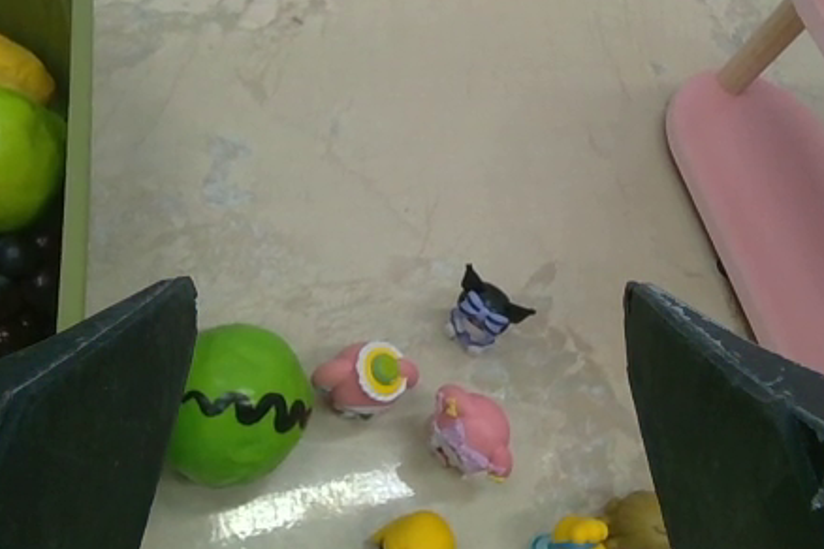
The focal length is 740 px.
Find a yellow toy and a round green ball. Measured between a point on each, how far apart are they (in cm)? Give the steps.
Yellow toy: at (416, 544), depth: about 36.2 cm
Round green ball: at (243, 363), depth: about 35.8 cm
Gap across the image: about 12.4 cm
Depth gap = 36.2 - 35.8 = 0.4 cm
Straight-line distance = sqrt(gap across the image^2 + depth gap^2) = sqrt(12.4^2 + 0.4^2) = 12.4 cm
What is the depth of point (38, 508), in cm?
9.0
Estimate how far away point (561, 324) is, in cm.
52.0
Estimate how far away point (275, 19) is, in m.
0.592
